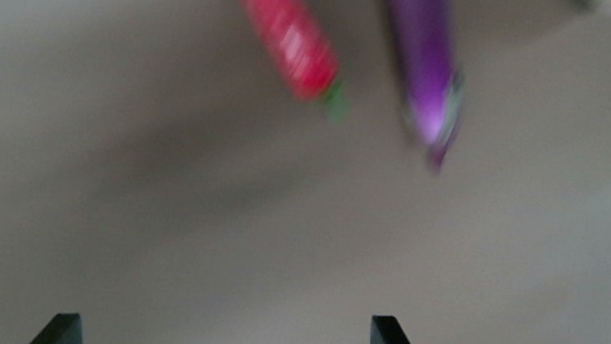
> What's the distance from the claw tips to the red chili pepper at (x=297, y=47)? A rough figure will do.
Around 18cm
